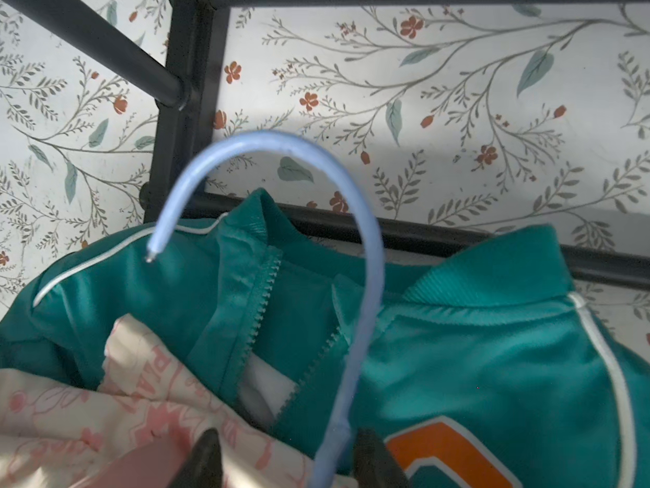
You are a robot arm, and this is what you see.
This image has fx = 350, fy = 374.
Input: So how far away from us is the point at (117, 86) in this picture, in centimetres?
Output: About 32.0 centimetres
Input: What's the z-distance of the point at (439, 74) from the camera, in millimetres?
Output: About 270 millimetres
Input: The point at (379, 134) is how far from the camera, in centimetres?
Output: About 27.7 centimetres
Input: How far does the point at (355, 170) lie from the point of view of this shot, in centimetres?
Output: About 27.9 centimetres
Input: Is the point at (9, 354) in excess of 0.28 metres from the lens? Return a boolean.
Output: False
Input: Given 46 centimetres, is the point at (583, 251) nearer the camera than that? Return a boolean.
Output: True
